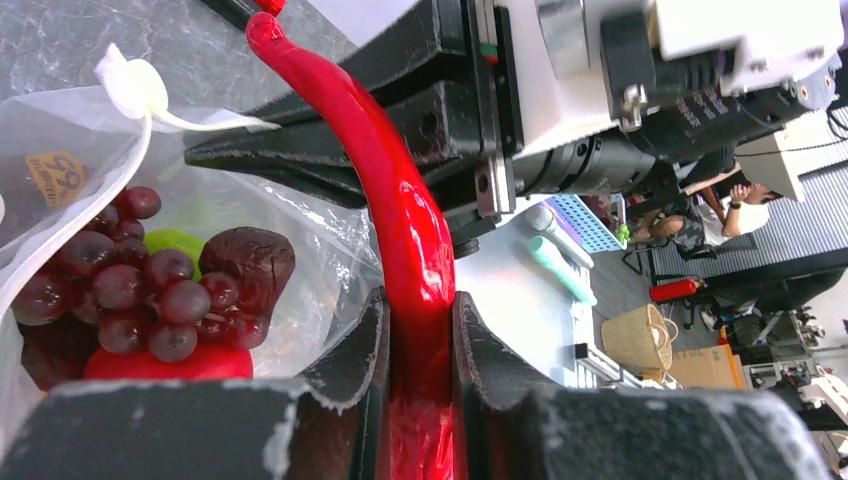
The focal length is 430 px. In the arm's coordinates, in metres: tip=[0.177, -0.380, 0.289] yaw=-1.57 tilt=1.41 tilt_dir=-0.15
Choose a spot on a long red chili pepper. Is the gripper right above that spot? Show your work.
Long red chili pepper: at (406, 219)
Spot straight below the gripper: (173, 386)
Offset right in the image ≈ -0.029 m, ignoring height (the point only appears right of the landing spot because of the viewpoint)
Offset up in the image ≈ 0.008 m
Image right, in the arm's axes = (cos(yaw), sin(yaw)) = (cos(-1.57), sin(-1.57)) = (0.001, -1.000)
Image up, in the arm's axes = (-sin(yaw), cos(yaw)) = (1.000, 0.001)
Move = offset right * image right + offset up * image up = -0.029 * (0.001, -1.000) + 0.008 * (1.000, 0.001) = (0.008, 0.029) m
Target = tip + move = (0.177, -0.380) + (0.008, 0.029) = (0.185, -0.351) m
Distance to move = sqrt(0.008^2 + 0.029^2) = 0.030 m
Lined up (within 0.02 m)? 0.030 >= 0.02, so no
